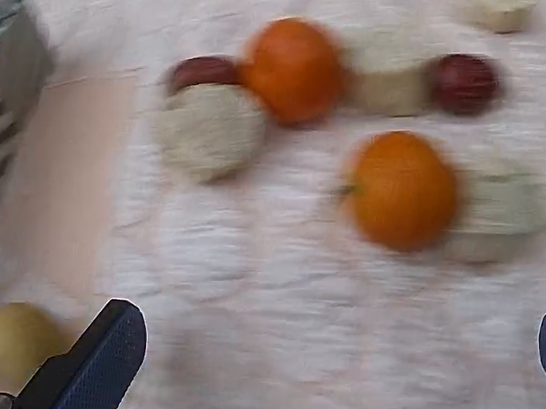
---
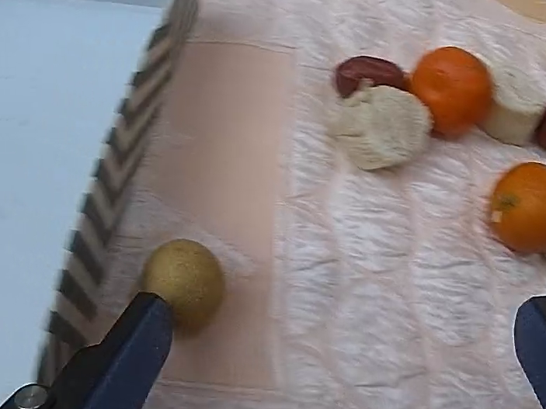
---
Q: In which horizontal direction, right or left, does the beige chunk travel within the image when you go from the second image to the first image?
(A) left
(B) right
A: (A) left
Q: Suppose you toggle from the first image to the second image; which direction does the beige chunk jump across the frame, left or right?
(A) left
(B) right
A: (B) right
